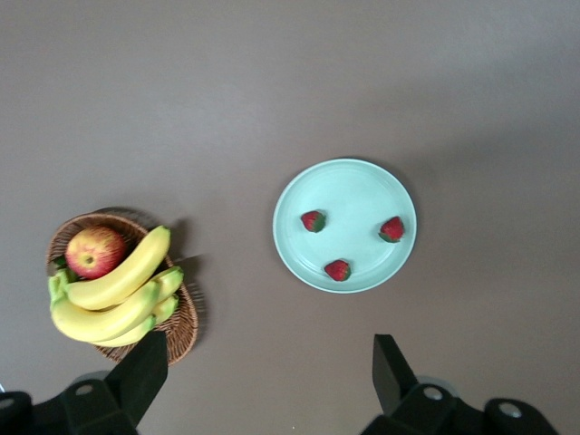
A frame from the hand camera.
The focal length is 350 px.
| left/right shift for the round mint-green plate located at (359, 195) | right 103 millimetres |
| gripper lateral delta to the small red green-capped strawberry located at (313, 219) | right 37 millimetres |
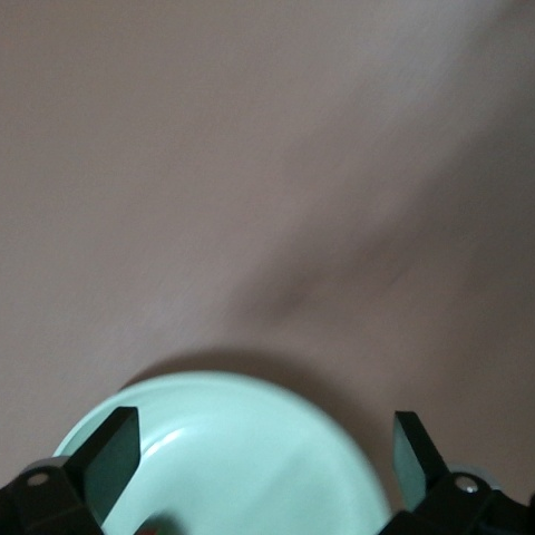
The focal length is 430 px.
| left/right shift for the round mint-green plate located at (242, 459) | left 20 millimetres |
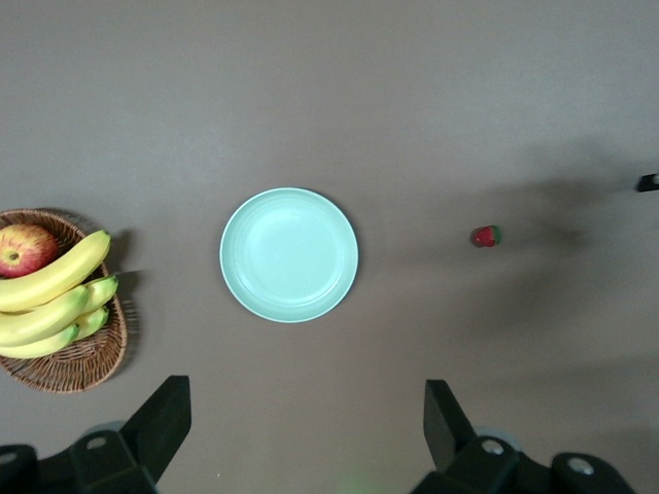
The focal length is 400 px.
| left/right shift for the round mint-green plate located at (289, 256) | left 54 millimetres |
